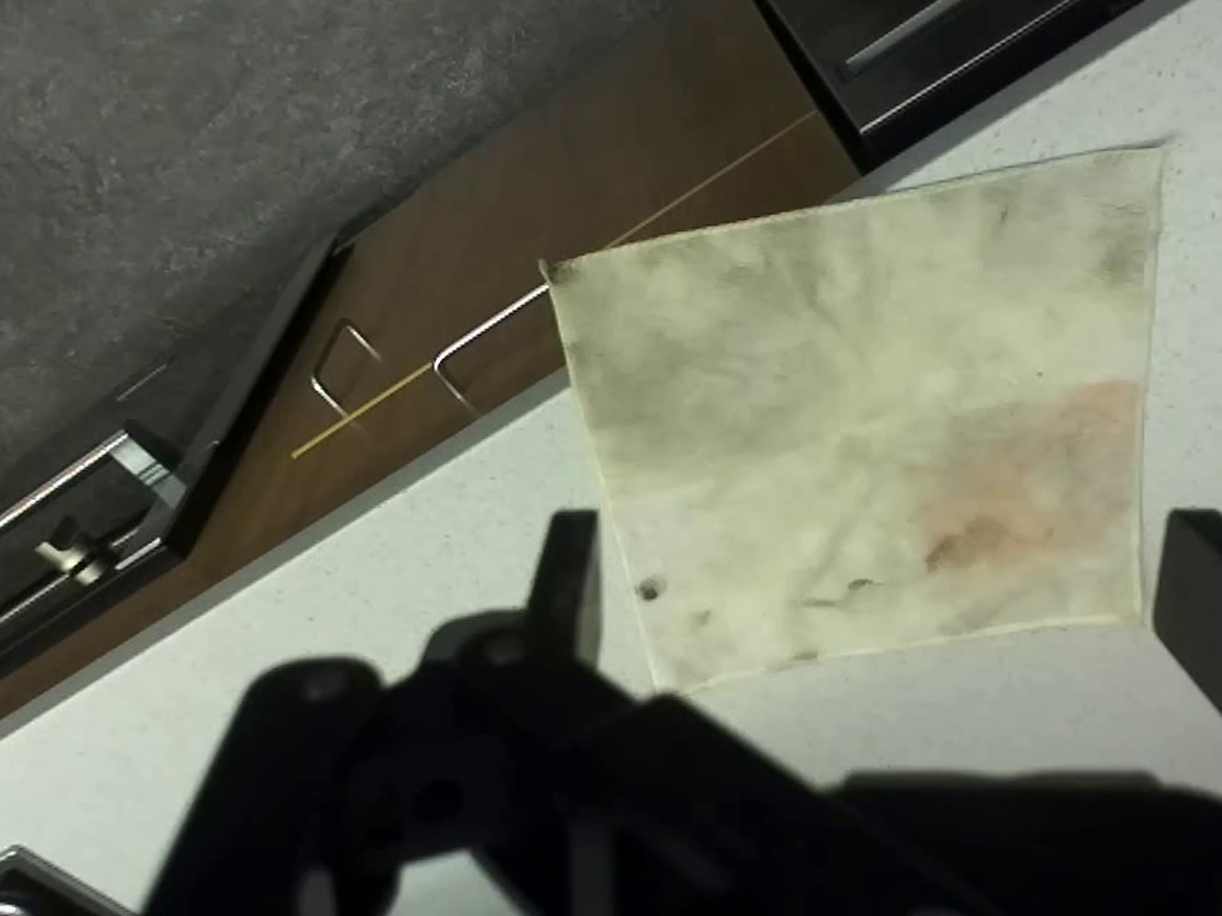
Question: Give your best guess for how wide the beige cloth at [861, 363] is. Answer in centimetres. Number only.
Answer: 28.9

